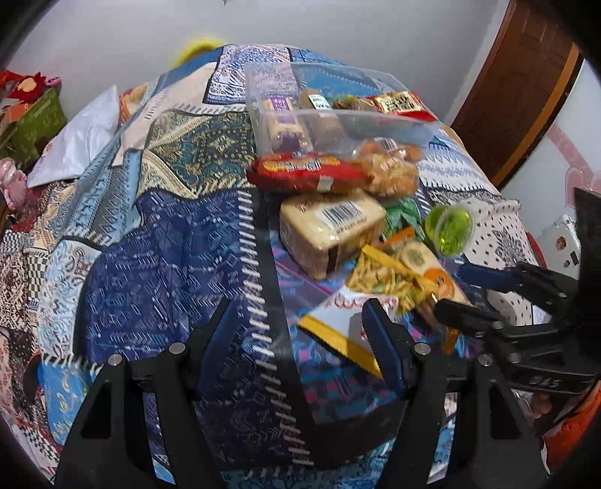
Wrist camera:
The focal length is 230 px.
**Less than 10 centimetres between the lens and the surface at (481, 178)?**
No.

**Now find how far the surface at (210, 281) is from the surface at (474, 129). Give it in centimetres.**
~229.5 centimetres.

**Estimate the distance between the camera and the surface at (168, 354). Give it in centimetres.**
~6.6 centimetres.

